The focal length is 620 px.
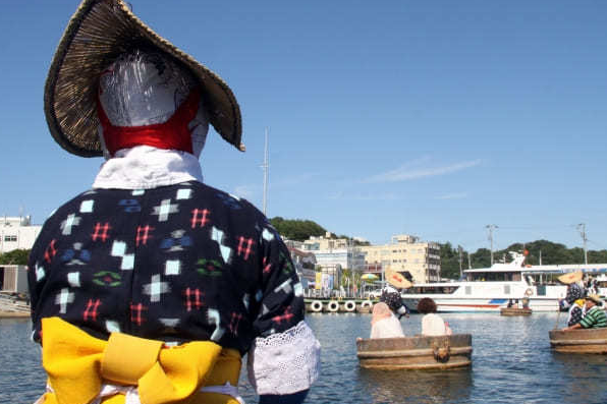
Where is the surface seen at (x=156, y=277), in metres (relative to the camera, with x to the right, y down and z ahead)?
(-0.42, 0.22, 1.81)

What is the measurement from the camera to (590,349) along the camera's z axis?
1680 cm

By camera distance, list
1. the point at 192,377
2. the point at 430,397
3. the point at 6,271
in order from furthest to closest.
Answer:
the point at 6,271 > the point at 430,397 > the point at 192,377

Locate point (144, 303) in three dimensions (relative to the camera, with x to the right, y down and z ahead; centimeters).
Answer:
(-45, 29, 179)

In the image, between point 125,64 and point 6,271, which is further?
point 6,271

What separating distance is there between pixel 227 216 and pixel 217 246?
0.36ft

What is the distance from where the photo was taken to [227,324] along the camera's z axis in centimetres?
180

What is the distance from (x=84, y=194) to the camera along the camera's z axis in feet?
6.65

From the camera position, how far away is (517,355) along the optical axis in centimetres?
1839

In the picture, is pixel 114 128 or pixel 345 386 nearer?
pixel 114 128

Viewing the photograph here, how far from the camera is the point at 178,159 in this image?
2046 millimetres

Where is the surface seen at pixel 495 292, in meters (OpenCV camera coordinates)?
(16.39, 7.74, 52.71)

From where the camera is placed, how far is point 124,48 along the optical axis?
7.52 ft

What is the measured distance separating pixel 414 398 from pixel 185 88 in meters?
10.4

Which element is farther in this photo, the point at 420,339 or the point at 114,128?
the point at 420,339

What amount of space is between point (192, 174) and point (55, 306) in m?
0.58

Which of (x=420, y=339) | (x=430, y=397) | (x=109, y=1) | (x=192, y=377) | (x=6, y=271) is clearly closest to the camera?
(x=192, y=377)

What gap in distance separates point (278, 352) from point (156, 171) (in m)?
0.68

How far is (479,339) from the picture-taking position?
24.8 metres

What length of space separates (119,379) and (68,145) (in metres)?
1.38

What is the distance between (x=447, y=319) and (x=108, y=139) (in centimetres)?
4708

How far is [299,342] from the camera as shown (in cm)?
192

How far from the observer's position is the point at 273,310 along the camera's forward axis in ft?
6.26
